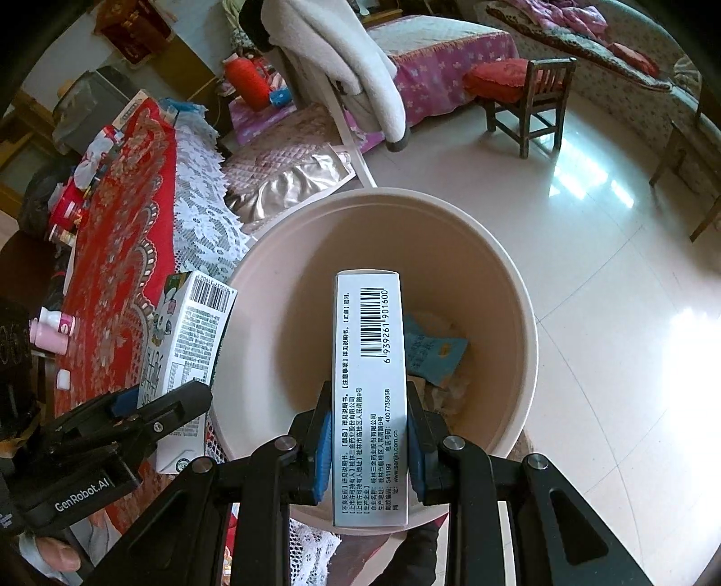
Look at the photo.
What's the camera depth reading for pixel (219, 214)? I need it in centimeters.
46.5 cm
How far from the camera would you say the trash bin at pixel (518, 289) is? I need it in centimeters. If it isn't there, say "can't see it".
15.2 cm
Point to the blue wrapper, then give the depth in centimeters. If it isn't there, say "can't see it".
(433, 352), 38.3 cm
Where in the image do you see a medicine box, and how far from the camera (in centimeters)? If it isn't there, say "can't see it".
(367, 397), 9.7 cm
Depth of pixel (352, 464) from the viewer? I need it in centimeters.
8.9 cm
